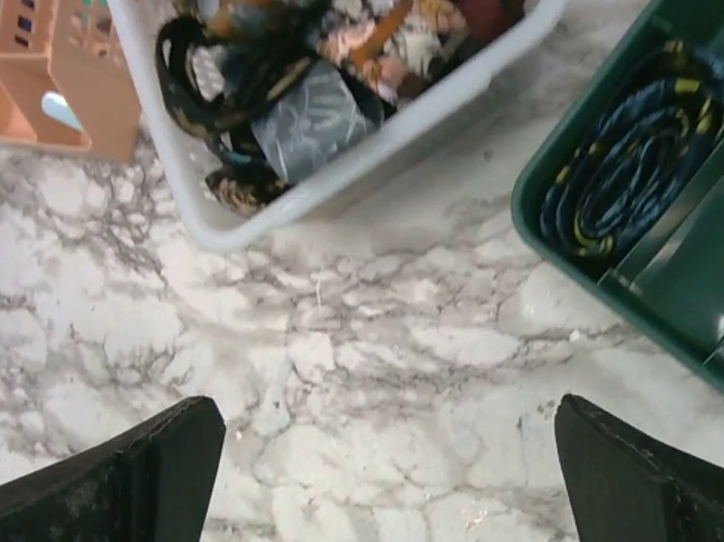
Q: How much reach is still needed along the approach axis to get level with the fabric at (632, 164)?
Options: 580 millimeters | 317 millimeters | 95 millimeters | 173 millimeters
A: 173 millimeters
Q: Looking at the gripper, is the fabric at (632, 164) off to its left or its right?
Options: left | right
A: right
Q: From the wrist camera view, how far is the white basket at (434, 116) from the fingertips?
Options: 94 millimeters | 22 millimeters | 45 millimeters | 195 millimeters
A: 195 millimeters
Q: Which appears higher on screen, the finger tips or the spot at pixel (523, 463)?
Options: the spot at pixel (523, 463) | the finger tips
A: the finger tips
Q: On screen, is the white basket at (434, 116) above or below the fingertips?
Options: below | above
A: above
